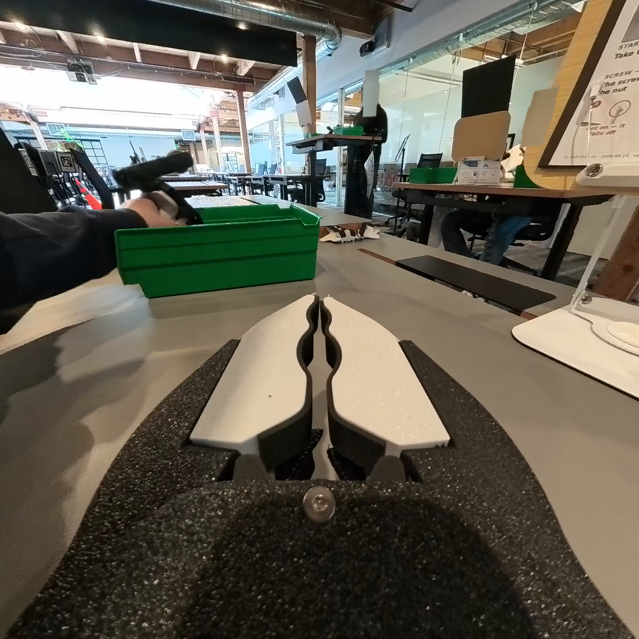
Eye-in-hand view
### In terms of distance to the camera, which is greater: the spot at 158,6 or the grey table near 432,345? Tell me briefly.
The spot at 158,6, it's more distant.

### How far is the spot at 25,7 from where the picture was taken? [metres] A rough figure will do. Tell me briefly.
It's about 3.1 m away.

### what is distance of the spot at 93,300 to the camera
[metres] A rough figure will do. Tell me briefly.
Approximately 0.4 m.

